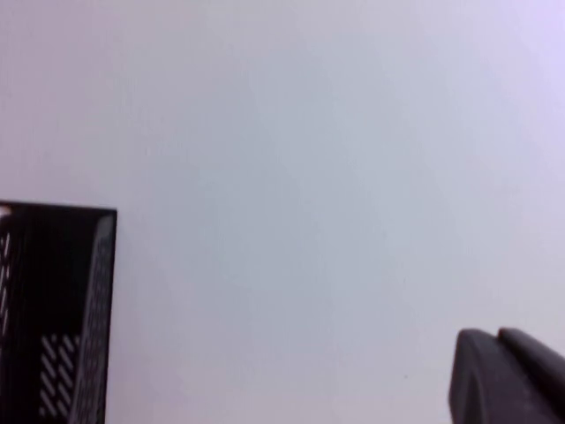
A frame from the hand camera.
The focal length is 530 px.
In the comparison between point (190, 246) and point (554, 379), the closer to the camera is point (554, 379).
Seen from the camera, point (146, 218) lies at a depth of 52 cm.
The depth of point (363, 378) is 56 cm.
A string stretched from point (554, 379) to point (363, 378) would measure 50 cm.
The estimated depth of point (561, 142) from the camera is 56 cm.
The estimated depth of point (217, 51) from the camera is 51 cm.
